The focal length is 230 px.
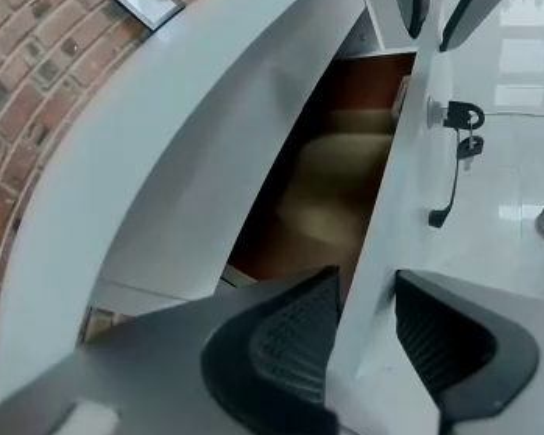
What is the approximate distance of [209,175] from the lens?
11.8cm

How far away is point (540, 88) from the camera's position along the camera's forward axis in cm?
40.6

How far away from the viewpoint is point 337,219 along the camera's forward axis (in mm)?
282

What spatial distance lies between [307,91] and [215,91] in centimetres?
7.6

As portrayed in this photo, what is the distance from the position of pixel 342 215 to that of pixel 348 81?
185mm

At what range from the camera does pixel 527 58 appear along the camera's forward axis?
1.459 feet

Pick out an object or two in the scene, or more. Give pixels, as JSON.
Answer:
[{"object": "dark cord", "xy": [455, 141]}]

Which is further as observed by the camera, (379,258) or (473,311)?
(379,258)

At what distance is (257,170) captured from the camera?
14.0cm

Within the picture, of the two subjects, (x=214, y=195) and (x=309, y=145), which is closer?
(x=214, y=195)

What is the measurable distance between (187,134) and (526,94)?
1105mm

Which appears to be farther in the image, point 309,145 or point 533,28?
point 533,28

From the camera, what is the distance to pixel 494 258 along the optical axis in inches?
17.84

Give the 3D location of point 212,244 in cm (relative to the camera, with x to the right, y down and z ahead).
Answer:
(-3.0, 1.4, 12.9)

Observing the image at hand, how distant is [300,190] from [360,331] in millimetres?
256

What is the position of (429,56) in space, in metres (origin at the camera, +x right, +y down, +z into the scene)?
(0.098, -0.106, 0.106)

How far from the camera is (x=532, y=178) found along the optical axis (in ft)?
1.345

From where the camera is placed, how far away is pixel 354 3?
161 mm
